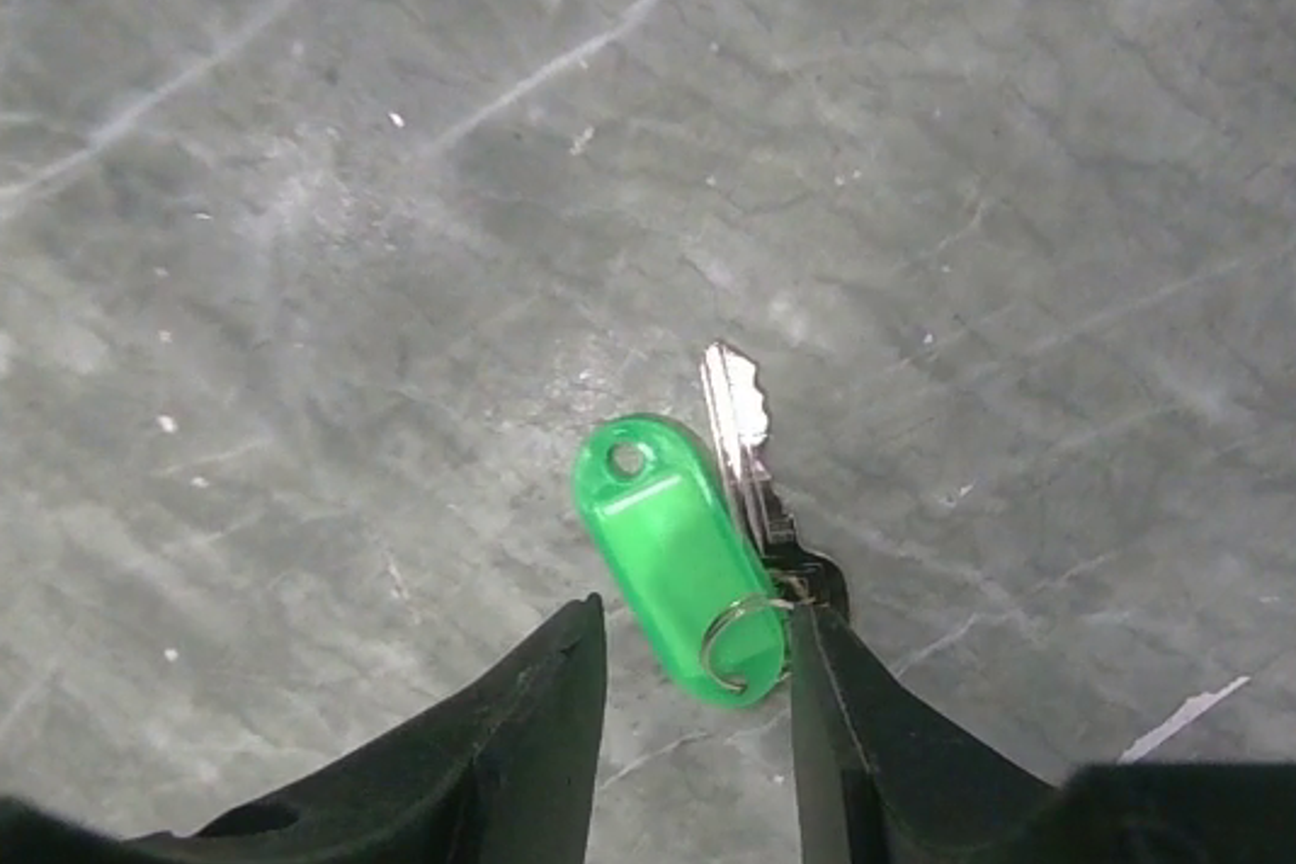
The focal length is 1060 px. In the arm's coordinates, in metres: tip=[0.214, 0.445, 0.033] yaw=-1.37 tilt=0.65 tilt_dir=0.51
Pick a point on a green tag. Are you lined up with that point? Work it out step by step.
Green tag: pixel (675, 549)
Where the gripper would land if it went straight down: (725, 587)
Offset right in the picture ≈ -0.008 m
Offset up in the picture ≈ 0.006 m
Picture right, in the arm's axes = (cos(yaw), sin(yaw)) = (cos(-1.37), sin(-1.37)) = (0.199, -0.980)
Picture up, in the arm's axes = (-sin(yaw), cos(yaw)) = (0.980, 0.199)
Move = offset right * picture right + offset up * picture up = -0.008 * (0.199, -0.980) + 0.006 * (0.980, 0.199) = (0.004, 0.009) m
Goal = tip + move = (0.214, 0.445) + (0.004, 0.009) = (0.218, 0.454) m
Distance to move = sqrt(0.004^2 + 0.009^2) = 0.010 m
Lined up (within 0.02 m)? 0.010 < 0.02, so yes
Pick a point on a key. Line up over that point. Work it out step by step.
Key: pixel (736, 423)
Where the gripper would land if it went straight down: (725, 587)
Offset right in the picture ≈ 0.001 m
Offset up in the picture ≈ 0.025 m
Picture right, in the arm's axes = (cos(yaw), sin(yaw)) = (cos(-1.37), sin(-1.37)) = (0.199, -0.980)
Picture up, in the arm's axes = (-sin(yaw), cos(yaw)) = (0.980, 0.199)
Move = offset right * picture right + offset up * picture up = 0.001 * (0.199, -0.980) + 0.025 * (0.980, 0.199) = (0.025, 0.004) m
Goal = tip + move = (0.214, 0.445) + (0.025, 0.004) = (0.239, 0.449) m
Distance to move = sqrt(0.025^2 + 0.004^2) = 0.025 m
Already lined up (within 0.02 m)? 0.025 >= 0.02, so no
